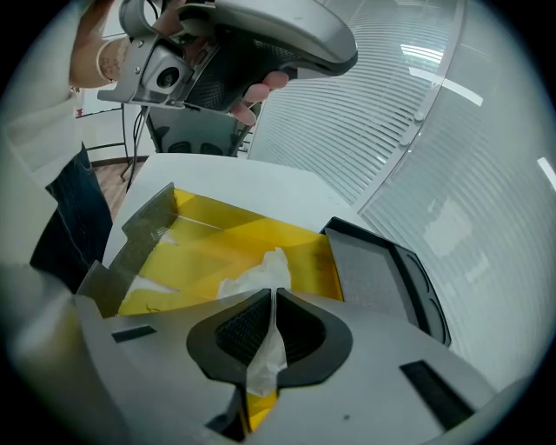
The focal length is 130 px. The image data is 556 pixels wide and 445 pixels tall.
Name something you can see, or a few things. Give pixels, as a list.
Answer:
- crumpled white paper (258,277)

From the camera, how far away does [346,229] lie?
0.545ft

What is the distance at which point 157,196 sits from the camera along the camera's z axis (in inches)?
4.24

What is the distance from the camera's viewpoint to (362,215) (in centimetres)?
42.1

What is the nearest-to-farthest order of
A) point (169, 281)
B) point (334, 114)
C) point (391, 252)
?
point (169, 281), point (391, 252), point (334, 114)

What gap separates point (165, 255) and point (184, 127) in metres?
0.58

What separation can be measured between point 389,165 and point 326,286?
40.8 cm

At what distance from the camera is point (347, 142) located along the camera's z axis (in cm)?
43.2

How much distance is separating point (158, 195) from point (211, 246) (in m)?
0.08

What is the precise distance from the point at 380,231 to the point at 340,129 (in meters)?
0.42

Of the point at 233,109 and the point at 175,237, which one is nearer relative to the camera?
the point at 233,109

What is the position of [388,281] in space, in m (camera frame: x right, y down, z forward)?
(0.151, 0.082, 0.139)

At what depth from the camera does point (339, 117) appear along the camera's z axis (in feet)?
1.44

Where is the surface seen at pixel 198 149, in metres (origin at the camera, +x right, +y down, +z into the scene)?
(-0.361, -0.324, 0.497)

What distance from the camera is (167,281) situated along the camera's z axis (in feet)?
0.34

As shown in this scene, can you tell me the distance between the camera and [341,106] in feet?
1.37

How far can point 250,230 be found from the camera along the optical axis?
17.3 cm

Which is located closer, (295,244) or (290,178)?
(295,244)
